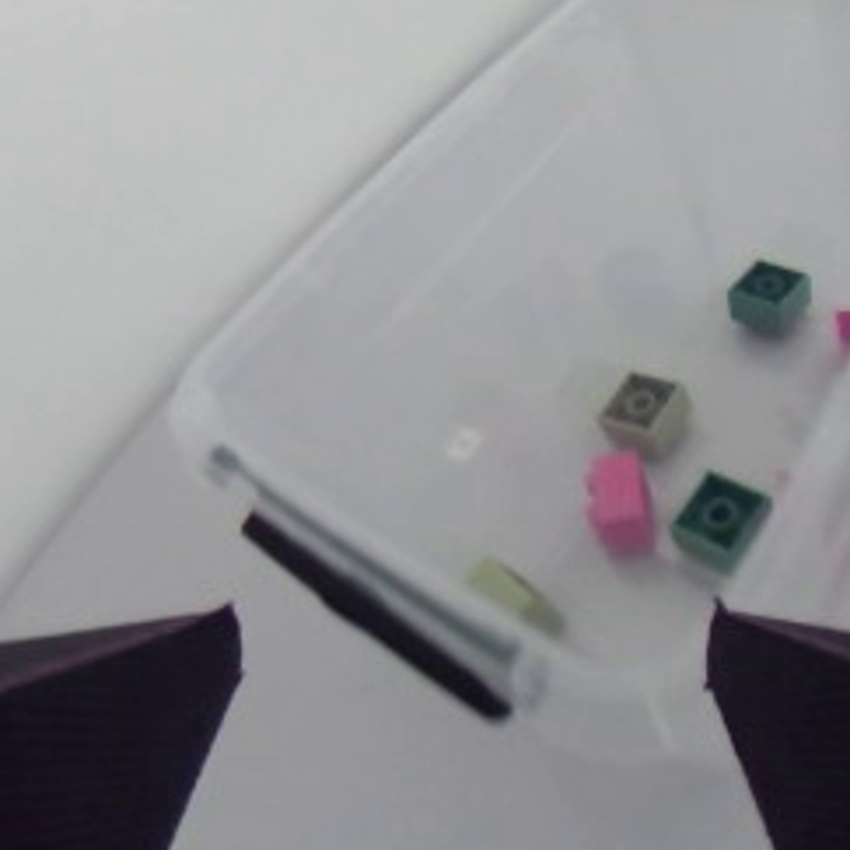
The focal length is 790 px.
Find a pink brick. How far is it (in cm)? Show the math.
Pixel: (624, 522)
Edge pixels: (609, 457), (629, 553)
Size in pixels = sqrt((629 - 609)**2 + (553 - 457)**2) = 98 px
Actual size ~ 4.2 cm
Distance from the camera = focal length * actual size / size in pixels = 790 * 4.2 / 98 = 33.9 cm
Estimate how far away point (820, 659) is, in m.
0.075
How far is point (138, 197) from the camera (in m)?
0.514
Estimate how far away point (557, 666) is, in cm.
13.9
